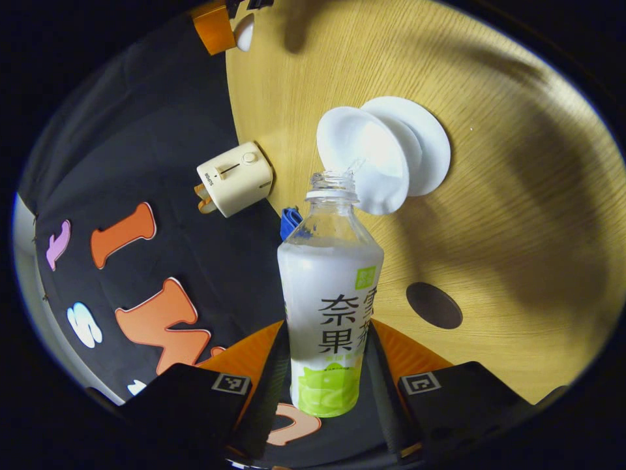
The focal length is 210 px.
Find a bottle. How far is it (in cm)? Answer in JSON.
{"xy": [328, 252], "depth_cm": 9.9}
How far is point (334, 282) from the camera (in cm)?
9.9
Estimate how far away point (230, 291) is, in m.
0.518
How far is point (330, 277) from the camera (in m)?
0.098
